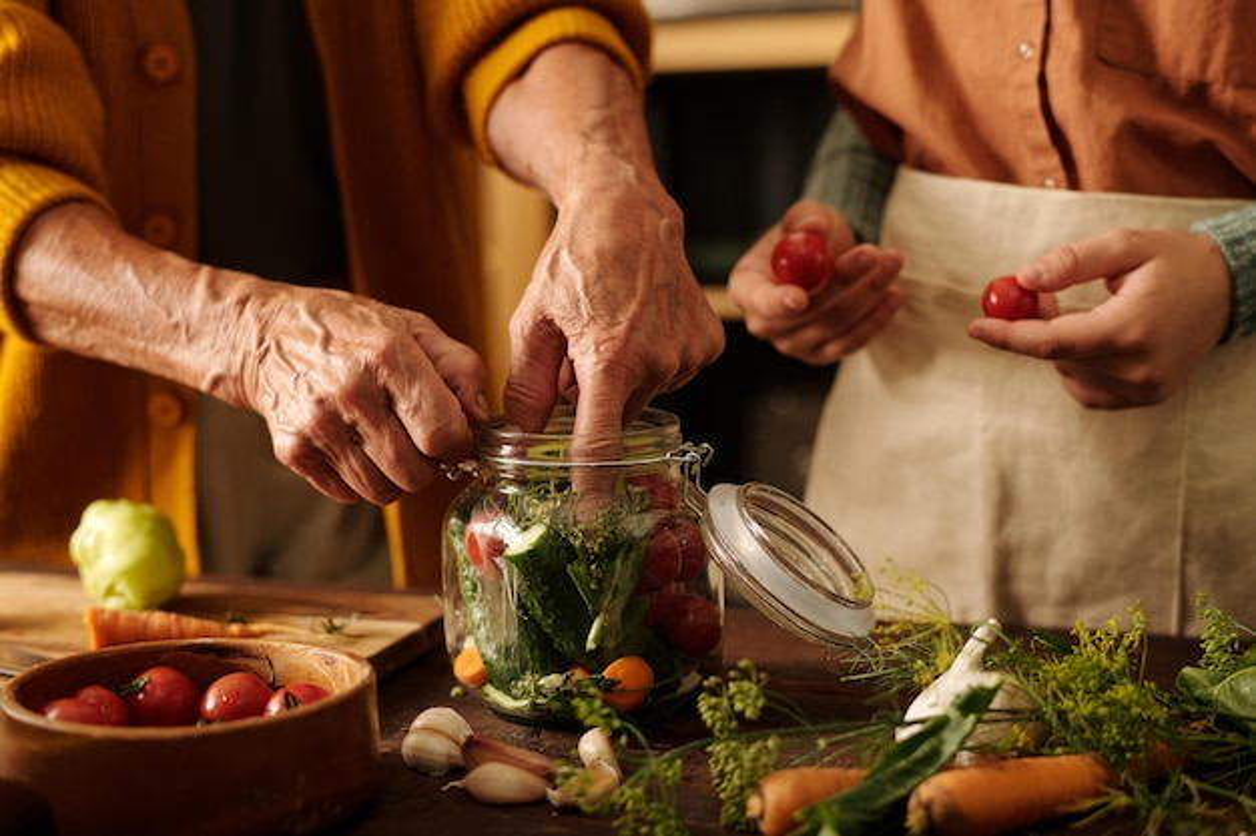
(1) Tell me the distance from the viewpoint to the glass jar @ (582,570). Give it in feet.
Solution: 3.3
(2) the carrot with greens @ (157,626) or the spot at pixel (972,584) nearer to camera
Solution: carrot with greens @ (157,626)
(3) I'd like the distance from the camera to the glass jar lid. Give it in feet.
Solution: 3.4
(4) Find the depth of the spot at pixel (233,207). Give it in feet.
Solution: 4.8
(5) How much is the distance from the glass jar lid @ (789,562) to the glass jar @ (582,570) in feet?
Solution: 0.3
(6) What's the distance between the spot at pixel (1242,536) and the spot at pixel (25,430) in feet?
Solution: 2.4
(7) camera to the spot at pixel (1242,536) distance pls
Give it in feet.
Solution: 4.3
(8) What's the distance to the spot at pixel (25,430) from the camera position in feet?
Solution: 4.6
